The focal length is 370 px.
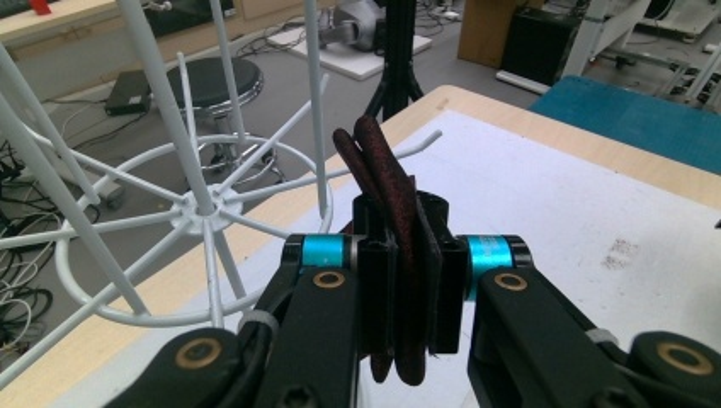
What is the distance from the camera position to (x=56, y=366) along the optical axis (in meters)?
0.312

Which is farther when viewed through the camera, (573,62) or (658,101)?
(573,62)

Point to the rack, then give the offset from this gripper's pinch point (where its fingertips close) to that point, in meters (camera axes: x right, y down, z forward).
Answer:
(204,208), offset (-0.069, -0.006, 0.027)

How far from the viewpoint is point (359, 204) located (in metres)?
0.102

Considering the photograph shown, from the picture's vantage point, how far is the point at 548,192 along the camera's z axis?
0.448 metres

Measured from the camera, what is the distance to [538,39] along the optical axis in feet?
6.113

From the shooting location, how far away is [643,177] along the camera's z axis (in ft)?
1.579

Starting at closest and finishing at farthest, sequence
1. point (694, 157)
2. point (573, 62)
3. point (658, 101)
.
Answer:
point (694, 157) → point (658, 101) → point (573, 62)

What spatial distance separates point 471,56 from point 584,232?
6.738 ft

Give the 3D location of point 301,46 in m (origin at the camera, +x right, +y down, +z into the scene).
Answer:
(-0.372, -0.994, 2.324)

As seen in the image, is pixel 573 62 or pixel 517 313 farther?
pixel 573 62

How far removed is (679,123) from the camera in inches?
52.59

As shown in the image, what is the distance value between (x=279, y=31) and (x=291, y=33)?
0.337 feet

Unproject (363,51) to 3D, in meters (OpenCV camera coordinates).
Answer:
(0.014, -0.918, 2.221)

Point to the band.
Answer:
[391, 211]

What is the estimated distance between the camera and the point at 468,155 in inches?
19.84

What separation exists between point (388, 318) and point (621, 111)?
1.688 m

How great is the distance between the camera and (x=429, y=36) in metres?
2.511

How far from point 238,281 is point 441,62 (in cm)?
230.2
